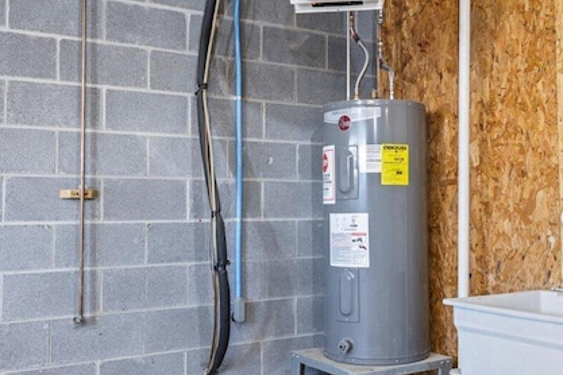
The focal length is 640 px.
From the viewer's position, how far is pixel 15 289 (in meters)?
2.53

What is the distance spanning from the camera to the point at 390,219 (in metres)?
2.67

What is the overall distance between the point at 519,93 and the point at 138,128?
158 centimetres

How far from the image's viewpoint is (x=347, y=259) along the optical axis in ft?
8.90

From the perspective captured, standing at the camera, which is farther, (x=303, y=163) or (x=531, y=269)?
(x=303, y=163)

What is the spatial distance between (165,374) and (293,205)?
964 mm

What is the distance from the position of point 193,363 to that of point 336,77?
155cm

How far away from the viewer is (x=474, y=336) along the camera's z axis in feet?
6.79

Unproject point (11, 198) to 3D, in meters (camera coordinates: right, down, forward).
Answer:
(-1.03, 0.05, 2.54)

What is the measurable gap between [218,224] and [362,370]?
87 centimetres

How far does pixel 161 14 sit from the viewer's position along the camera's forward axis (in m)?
2.86

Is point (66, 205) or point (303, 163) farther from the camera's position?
point (303, 163)

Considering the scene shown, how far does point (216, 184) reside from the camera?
290 cm

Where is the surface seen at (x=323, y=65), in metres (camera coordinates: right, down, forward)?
(0.21, -0.61, 3.23)

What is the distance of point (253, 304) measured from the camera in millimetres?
2976

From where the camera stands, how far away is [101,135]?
107 inches

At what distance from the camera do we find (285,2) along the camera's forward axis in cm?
314

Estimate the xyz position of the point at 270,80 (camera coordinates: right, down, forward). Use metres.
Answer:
(-0.05, -0.51, 3.08)

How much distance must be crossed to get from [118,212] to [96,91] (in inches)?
19.8

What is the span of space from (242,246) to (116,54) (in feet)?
3.22
